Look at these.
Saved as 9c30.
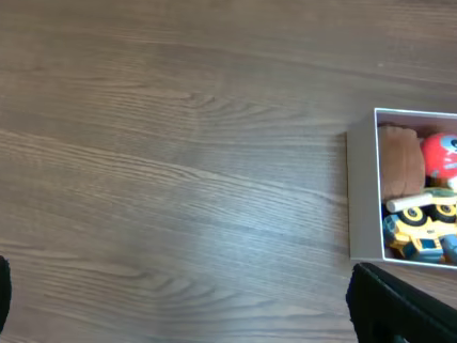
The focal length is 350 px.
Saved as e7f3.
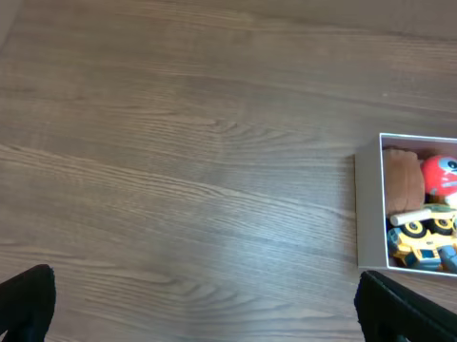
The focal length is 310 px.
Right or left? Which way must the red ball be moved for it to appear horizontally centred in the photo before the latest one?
left

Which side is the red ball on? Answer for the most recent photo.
right

